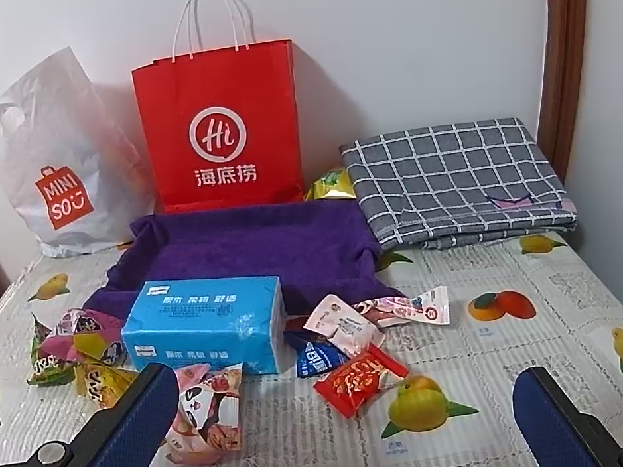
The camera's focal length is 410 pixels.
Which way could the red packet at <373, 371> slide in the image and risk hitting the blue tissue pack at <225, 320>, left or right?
left

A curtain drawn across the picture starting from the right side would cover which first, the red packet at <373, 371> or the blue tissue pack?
the red packet

